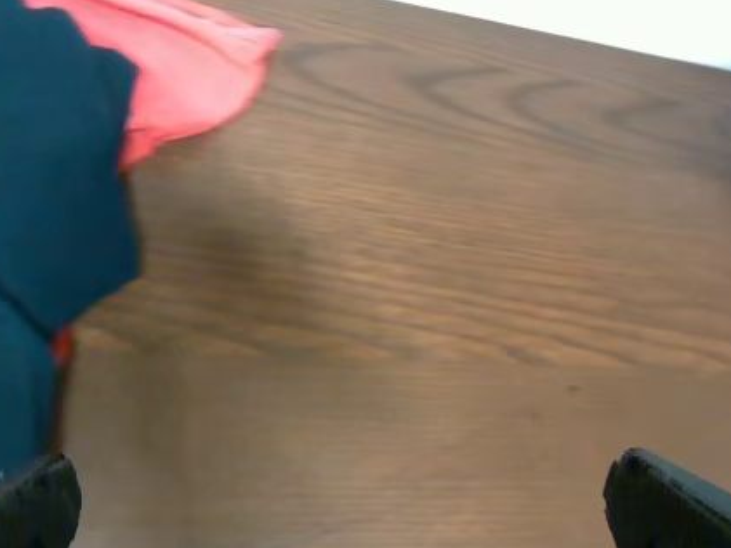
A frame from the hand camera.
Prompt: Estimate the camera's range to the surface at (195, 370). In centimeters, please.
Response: approximately 32.4 centimeters

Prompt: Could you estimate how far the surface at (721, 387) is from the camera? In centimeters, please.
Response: approximately 43.3 centimeters

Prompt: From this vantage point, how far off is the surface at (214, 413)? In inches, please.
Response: approximately 12.5 inches

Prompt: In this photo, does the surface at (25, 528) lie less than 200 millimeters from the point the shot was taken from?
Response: yes

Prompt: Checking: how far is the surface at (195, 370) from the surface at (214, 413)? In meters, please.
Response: approximately 0.028 meters

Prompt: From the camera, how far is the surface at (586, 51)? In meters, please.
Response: approximately 0.579 meters

